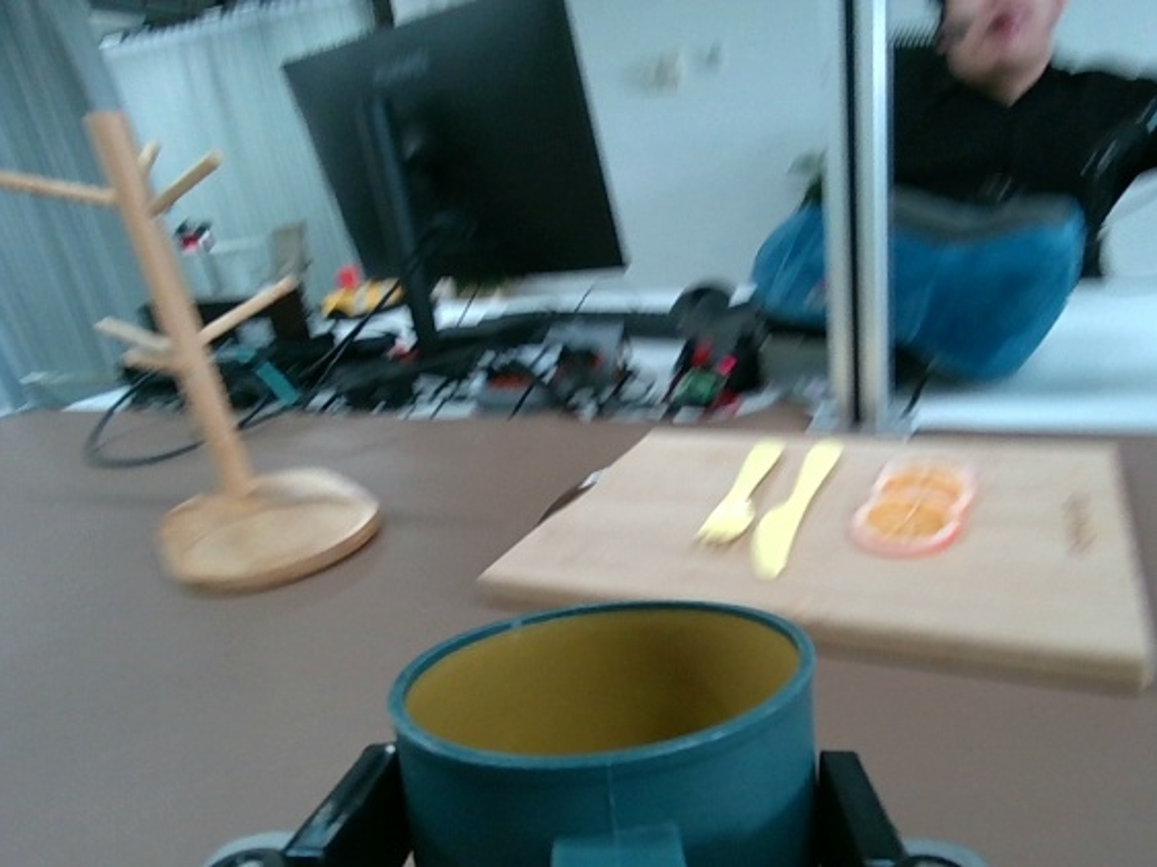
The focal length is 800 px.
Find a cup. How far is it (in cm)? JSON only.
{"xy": [608, 760], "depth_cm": 11.2}
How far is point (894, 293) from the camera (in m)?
0.69
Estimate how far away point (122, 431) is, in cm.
93.6
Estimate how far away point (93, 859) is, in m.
0.30
